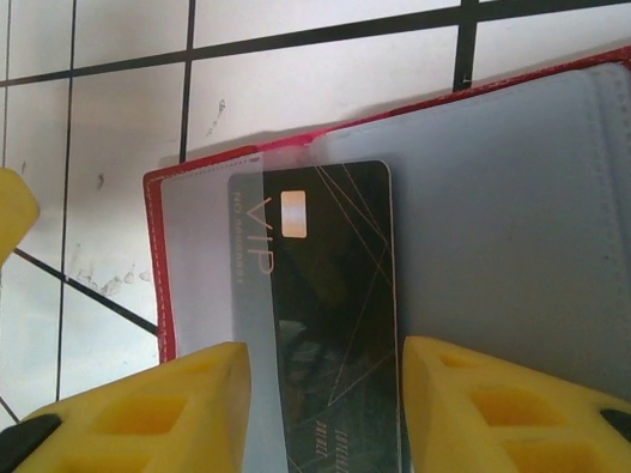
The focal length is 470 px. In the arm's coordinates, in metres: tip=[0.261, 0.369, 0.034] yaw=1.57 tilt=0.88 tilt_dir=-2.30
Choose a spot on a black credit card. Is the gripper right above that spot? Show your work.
Black credit card: at (310, 228)
Going straight down, the gripper lands at: (362, 352)
Gap right in the image: about -0.013 m
Gap up in the image: about 0.027 m
Image right, in the arm's axes = (cos(yaw), sin(yaw)) = (cos(1.57), sin(1.57)) = (0.001, 1.000)
Image up, in the arm's axes = (-sin(yaw), cos(yaw)) = (-1.000, 0.001)
Move = gap right * image right + gap up * image up = -0.013 * (0.001, 1.000) + 0.027 * (-1.000, 0.001) = (-0.027, -0.013) m
Goal = tip + move = (0.261, 0.369) + (-0.027, -0.013) = (0.234, 0.356) m
Distance to move = sqrt((-0.027)^2 + (-0.013)^2) = 0.030 m
Lined up (within 0.02 m)? 0.030 >= 0.02, so no
